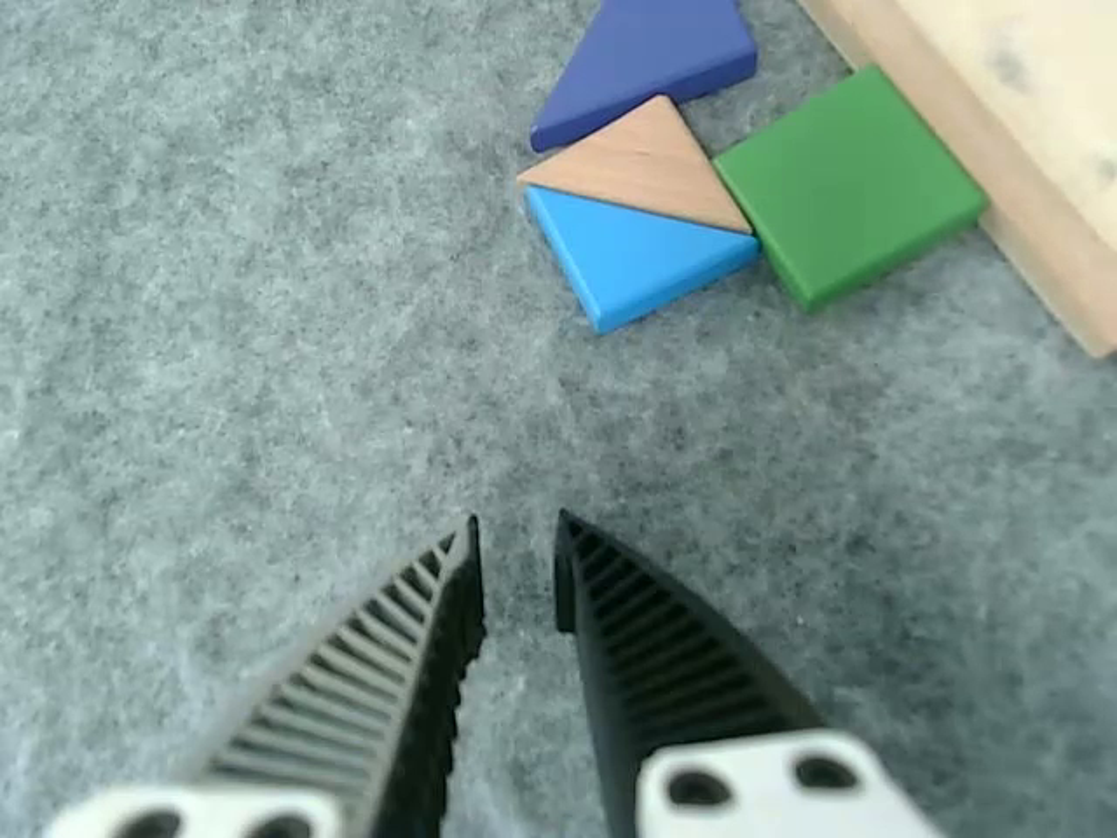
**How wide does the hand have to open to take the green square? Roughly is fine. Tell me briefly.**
I'd say 0.04 metres.

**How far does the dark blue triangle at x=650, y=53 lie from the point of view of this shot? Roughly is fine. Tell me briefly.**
0.16 metres.

